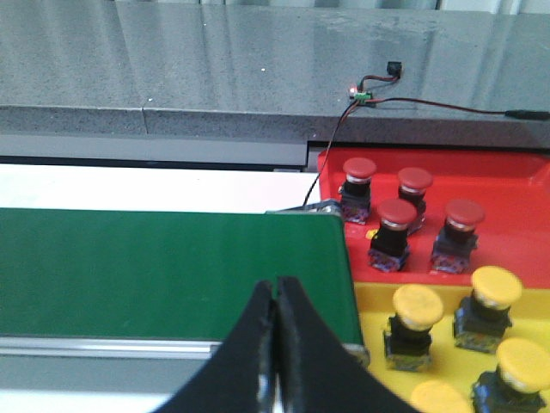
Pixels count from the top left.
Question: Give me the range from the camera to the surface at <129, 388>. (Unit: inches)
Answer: 13.9 inches

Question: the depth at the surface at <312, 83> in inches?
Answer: 25.1 inches

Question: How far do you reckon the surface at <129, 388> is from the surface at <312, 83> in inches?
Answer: 18.5 inches

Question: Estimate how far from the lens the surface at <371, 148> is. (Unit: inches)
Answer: 23.4 inches

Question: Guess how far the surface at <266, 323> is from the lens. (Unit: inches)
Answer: 3.5 inches

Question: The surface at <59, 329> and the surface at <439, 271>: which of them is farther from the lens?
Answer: the surface at <439, 271>

